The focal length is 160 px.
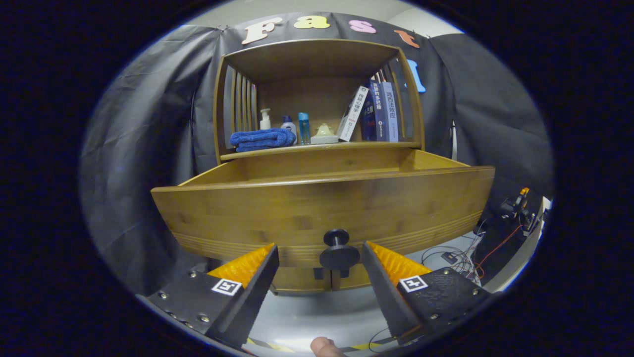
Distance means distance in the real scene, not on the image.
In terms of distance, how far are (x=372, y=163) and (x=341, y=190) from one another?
353 mm

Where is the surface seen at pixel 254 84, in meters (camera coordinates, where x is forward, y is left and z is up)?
(0.555, 0.298, 0.523)

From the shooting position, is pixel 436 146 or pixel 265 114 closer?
pixel 265 114

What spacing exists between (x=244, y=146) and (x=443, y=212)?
453 mm

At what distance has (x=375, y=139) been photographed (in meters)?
0.519

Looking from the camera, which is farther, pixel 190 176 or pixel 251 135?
pixel 190 176

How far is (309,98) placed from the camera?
0.630 metres

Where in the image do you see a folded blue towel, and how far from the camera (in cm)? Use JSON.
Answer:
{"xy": [262, 139], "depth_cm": 39.3}

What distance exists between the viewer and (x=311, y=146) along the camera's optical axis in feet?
1.164

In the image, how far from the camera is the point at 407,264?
0.092 metres

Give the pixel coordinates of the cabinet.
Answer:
(317, 54)

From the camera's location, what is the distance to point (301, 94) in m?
0.623

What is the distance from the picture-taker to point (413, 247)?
0.522 feet

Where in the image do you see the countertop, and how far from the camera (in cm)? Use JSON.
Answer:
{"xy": [322, 147], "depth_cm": 35.8}

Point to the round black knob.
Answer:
(339,253)

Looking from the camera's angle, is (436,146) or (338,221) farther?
(436,146)

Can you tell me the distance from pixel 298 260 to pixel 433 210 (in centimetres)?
15.8

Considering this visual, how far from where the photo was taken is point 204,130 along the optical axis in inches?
24.29

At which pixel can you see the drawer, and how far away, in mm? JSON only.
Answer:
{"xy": [324, 198], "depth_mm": 132}

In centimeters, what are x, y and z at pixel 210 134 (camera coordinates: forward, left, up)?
(63.2, 54.7, 28.7)

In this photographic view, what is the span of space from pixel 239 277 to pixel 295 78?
2.643 ft

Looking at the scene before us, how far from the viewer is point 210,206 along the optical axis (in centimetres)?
13.4
